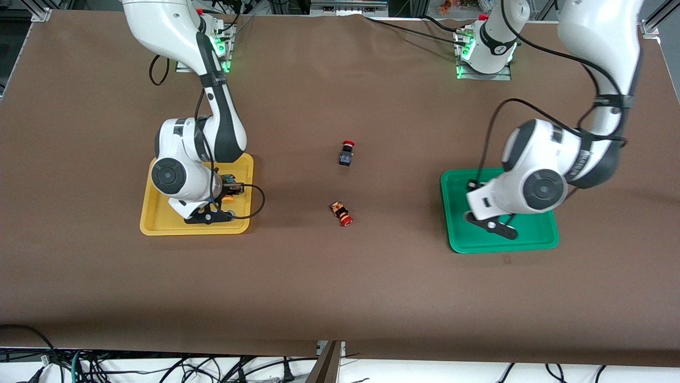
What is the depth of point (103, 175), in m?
1.129
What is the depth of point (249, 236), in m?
1.061
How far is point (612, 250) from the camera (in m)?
1.047
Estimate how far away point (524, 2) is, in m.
1.022
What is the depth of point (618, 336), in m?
0.972
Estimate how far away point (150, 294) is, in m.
1.006
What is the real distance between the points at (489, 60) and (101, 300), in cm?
144.8
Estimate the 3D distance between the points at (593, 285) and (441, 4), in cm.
184.8
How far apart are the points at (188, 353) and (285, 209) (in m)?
0.480
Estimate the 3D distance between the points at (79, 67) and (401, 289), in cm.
137.3
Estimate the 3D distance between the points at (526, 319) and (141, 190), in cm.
121.9
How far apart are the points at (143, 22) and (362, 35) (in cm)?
84.2
